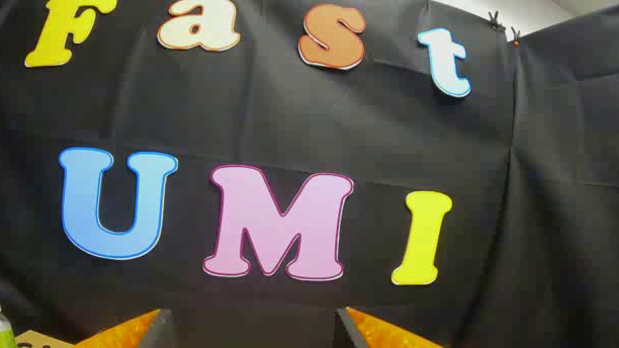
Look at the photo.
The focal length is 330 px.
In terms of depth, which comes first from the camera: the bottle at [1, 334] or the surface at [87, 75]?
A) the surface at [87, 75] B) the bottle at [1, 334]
B
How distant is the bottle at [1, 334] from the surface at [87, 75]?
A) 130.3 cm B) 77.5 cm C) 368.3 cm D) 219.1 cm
B
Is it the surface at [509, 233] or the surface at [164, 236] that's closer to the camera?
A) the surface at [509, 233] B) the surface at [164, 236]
B
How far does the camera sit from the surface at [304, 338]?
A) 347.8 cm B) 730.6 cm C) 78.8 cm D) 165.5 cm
C
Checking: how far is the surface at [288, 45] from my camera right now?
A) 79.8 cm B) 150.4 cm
A
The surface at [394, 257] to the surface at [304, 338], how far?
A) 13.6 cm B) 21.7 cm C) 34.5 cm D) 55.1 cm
C
